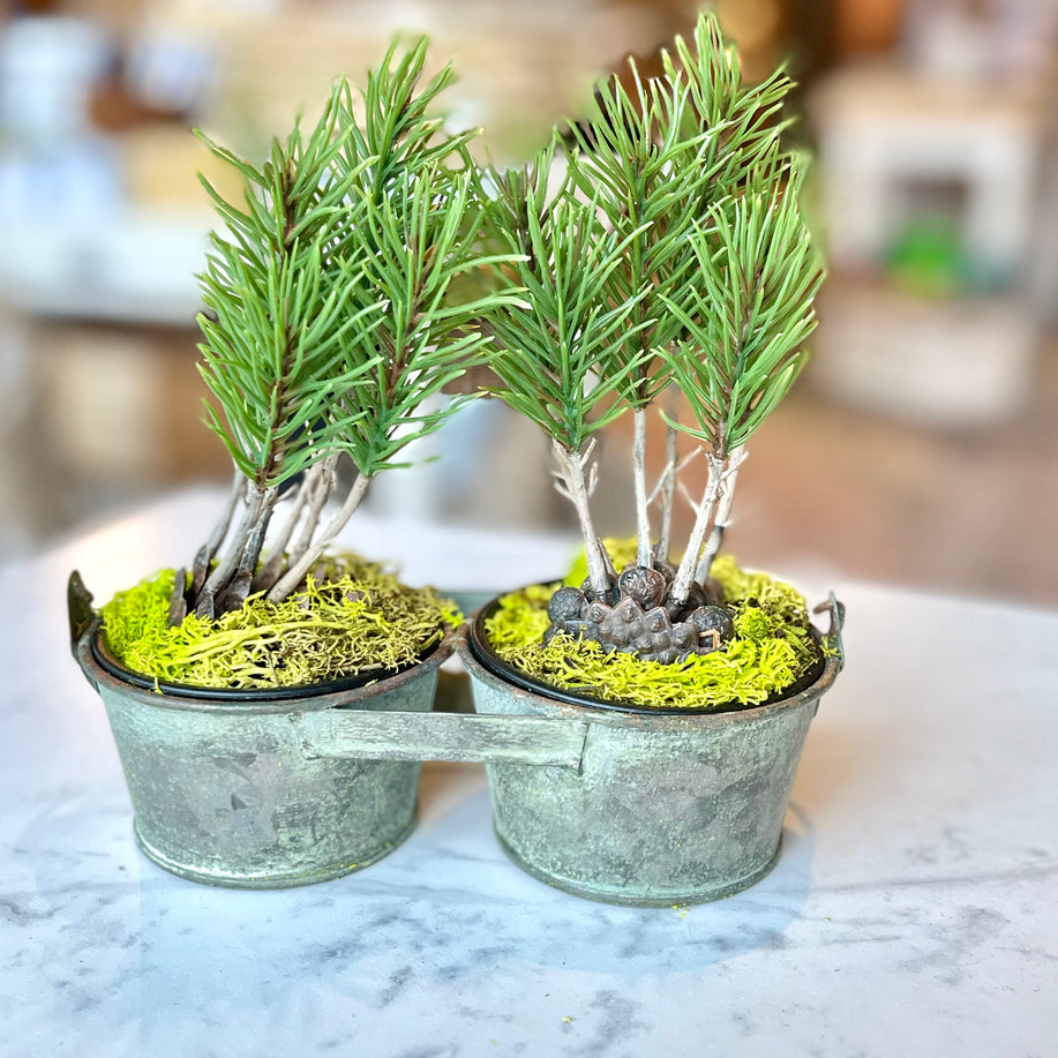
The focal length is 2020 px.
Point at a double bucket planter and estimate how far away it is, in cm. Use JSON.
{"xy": [531, 752], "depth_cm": 55.7}
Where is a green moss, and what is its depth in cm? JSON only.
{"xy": [279, 629], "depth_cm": 57.3}
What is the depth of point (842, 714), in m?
0.724
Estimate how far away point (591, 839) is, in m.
0.577
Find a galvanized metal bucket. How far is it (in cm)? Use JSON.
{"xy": [651, 790], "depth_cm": 56.1}
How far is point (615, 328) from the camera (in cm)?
56.8
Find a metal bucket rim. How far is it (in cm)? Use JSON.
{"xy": [628, 712], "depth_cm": 54.9}
